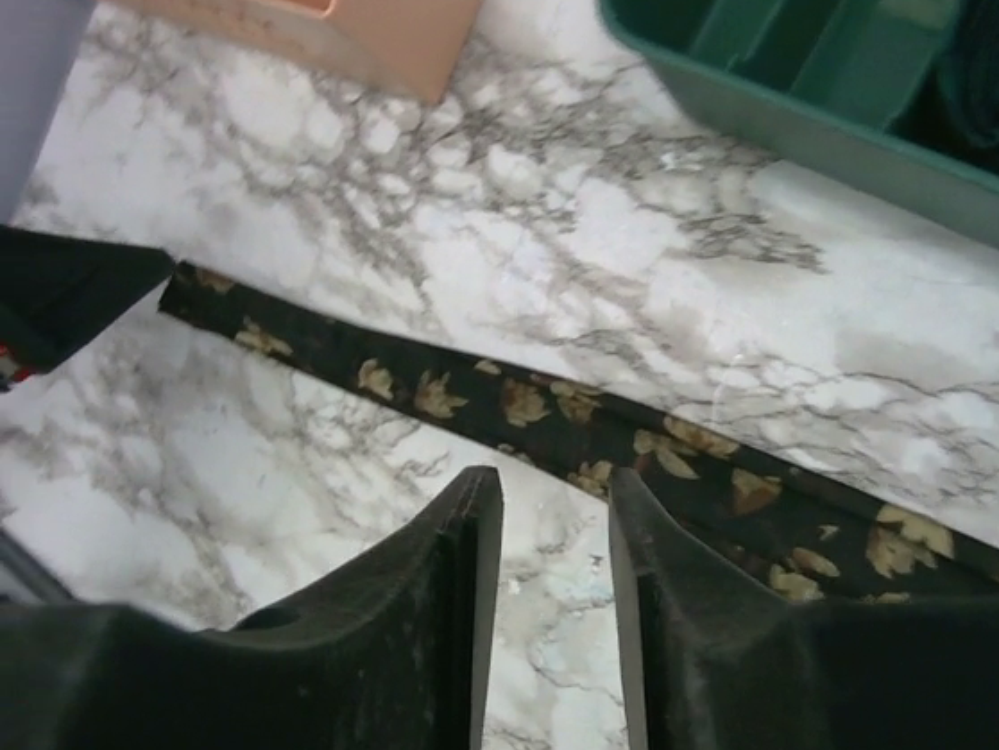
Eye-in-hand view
Considering the green tray seen at (797, 56) and the fabric seen at (806, 532), the object farther from the gripper's fingertips is the green tray.
Direction to move the gripper sideways, away from the peach perforated desk organizer seen at (384, 22): right.
In image terms, the vertical direction the peach perforated desk organizer seen at (384, 22) must move to reach the fabric seen at (806, 532) is down.
